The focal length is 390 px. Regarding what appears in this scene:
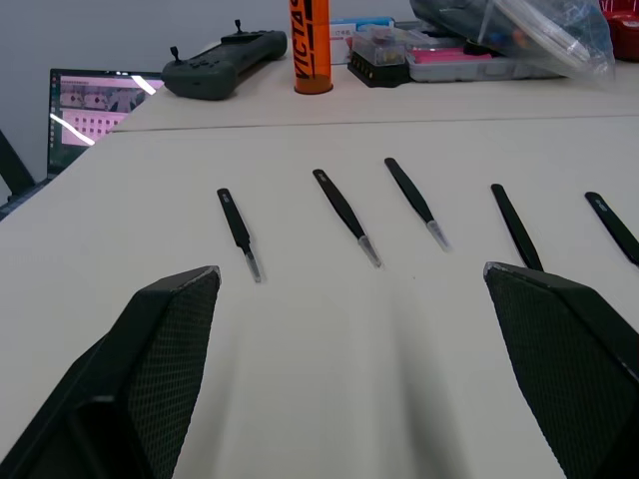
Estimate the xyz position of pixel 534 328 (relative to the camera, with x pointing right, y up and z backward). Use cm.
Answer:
(4.4, -1.8, -8.0)

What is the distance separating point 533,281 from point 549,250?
0.505ft

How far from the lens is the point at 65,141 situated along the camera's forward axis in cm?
83.5

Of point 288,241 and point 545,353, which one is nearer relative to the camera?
point 545,353

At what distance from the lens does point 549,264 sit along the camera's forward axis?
20.4 centimetres

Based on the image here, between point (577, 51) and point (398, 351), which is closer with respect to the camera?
point (398, 351)

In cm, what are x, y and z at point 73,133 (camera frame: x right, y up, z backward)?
(-52.4, 22.5, -82.7)

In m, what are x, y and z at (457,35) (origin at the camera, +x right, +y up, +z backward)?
(0.170, 0.249, -0.475)

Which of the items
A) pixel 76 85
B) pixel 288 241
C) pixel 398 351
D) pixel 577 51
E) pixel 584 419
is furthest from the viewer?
pixel 76 85

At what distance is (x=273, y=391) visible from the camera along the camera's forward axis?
0.513 feet

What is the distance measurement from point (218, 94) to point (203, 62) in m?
0.049

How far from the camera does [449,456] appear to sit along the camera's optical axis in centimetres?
13.3

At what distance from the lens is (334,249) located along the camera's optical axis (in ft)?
0.736

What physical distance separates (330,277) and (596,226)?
159 mm

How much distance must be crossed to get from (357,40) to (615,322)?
498 millimetres

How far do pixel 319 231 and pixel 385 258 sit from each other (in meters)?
0.045

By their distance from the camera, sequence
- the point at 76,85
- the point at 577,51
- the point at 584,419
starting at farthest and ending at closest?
the point at 76,85, the point at 577,51, the point at 584,419

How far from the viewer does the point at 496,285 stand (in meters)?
0.097

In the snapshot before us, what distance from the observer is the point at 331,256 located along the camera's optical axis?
0.220 metres

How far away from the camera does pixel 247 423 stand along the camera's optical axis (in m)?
0.146

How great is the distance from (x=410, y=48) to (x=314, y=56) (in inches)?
5.33

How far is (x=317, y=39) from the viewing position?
424mm

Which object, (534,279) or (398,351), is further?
(398,351)
